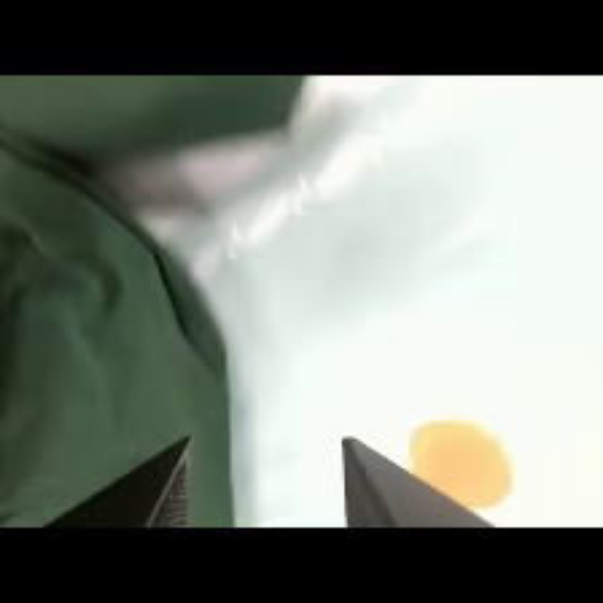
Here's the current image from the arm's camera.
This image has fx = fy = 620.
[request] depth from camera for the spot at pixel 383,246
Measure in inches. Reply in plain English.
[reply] From the lens, the spot at pixel 383,246 is about 9.0 inches away.
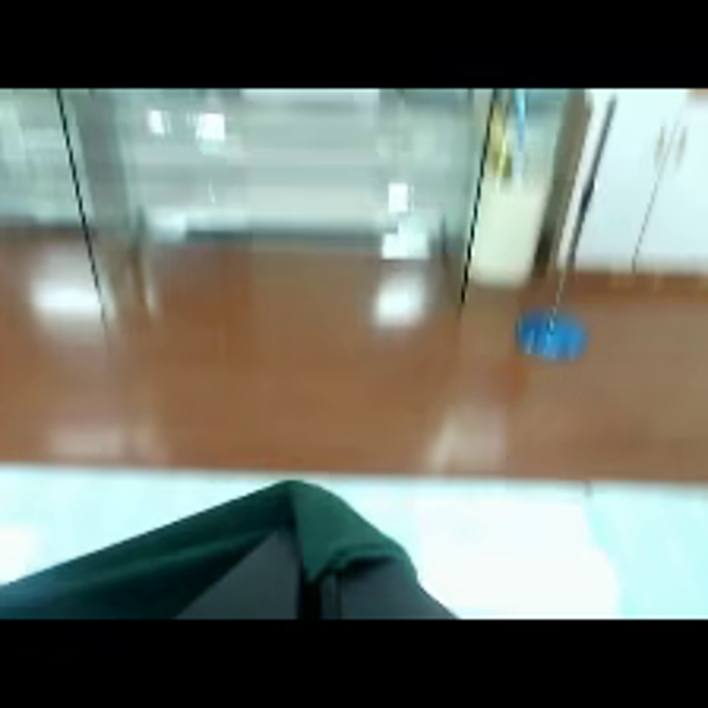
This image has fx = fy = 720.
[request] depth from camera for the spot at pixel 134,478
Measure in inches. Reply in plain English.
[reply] From the lens, the spot at pixel 134,478 is about 37.2 inches away.
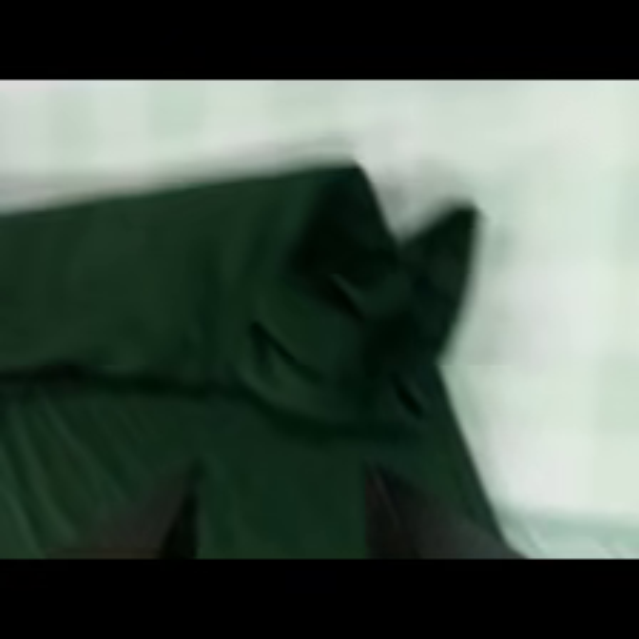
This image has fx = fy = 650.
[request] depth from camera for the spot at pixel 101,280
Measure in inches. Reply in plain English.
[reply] From the lens, the spot at pixel 101,280 is about 14.9 inches away.
